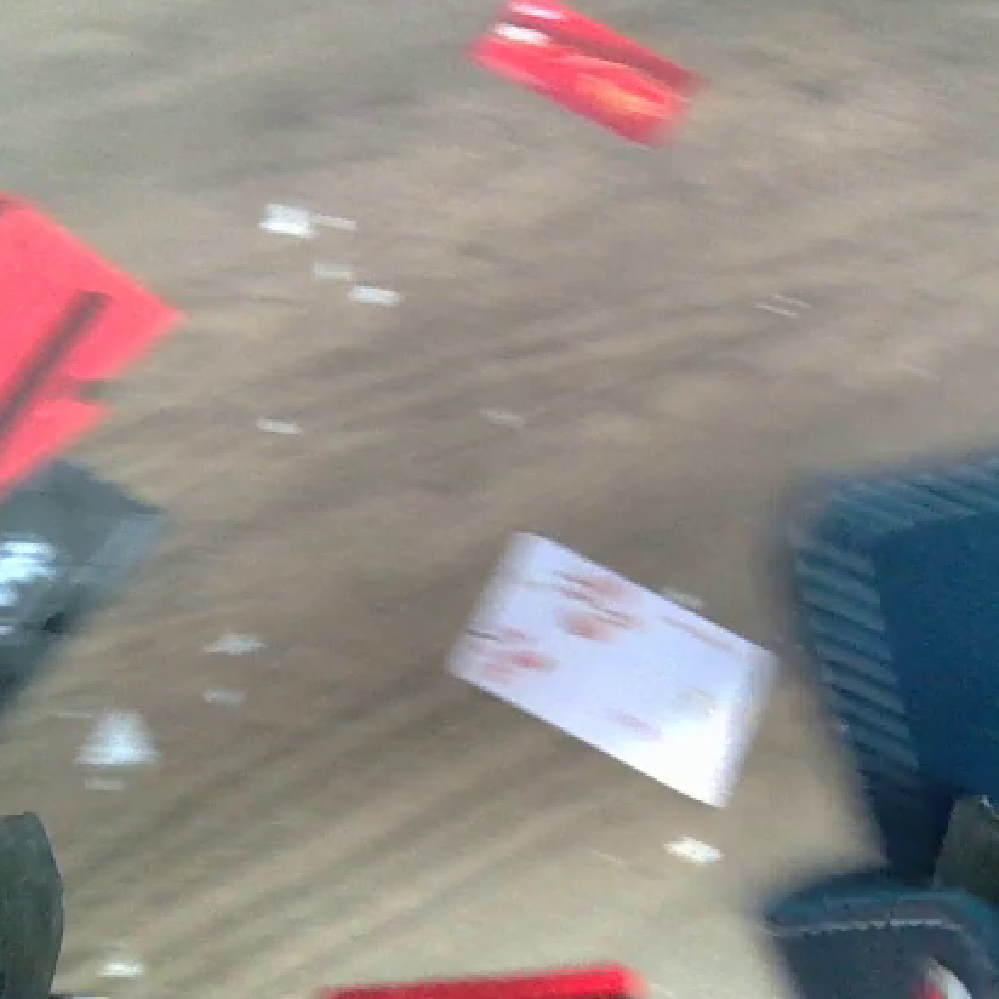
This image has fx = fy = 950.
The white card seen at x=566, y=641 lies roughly 20.5 centimeters from the fingertips.
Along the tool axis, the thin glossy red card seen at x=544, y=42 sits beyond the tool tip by 38.7 centimeters.
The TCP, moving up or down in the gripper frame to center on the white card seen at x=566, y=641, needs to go 8.8 centimeters down.
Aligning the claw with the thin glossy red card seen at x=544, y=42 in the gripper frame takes 2.2 centimeters to the right and 8.8 centimeters up.
